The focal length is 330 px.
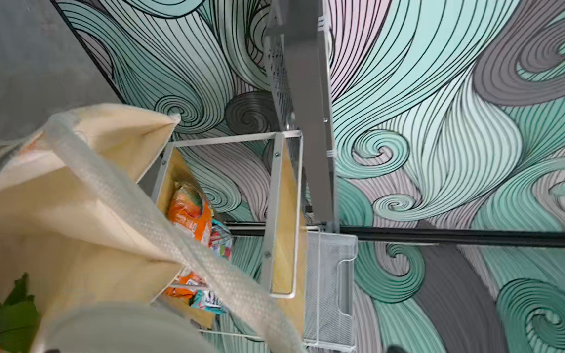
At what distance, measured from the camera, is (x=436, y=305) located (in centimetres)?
91.4

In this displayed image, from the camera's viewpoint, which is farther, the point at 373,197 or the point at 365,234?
the point at 365,234

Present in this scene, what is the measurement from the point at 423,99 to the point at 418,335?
0.557m

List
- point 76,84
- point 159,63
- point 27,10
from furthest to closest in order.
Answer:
point 159,63
point 76,84
point 27,10

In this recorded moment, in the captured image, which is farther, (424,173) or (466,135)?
(424,173)

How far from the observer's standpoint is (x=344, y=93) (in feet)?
2.050

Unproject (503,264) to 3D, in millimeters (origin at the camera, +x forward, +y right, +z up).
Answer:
(944, 538, -207)

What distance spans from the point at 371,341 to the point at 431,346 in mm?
135

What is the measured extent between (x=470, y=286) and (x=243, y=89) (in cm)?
73.9

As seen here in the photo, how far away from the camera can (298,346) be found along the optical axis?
0.143 m

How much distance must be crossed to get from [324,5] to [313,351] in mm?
766

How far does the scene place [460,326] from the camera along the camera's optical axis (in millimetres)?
886

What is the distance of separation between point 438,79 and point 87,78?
0.585 meters

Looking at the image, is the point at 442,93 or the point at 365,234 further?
the point at 365,234

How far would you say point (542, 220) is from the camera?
91.1cm

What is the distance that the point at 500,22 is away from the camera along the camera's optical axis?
50.8cm

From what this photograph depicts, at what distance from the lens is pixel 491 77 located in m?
0.583

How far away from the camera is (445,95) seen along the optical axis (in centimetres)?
61.5

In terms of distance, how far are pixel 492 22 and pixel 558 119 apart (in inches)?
9.68

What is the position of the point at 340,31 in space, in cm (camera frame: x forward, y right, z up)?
(52.8, 8.2, 20.6)

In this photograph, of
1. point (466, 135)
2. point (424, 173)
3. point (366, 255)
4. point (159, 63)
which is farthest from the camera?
point (366, 255)

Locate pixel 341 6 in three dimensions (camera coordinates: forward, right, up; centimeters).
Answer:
(49.5, 7.9, 22.8)

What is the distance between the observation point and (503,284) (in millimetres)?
923
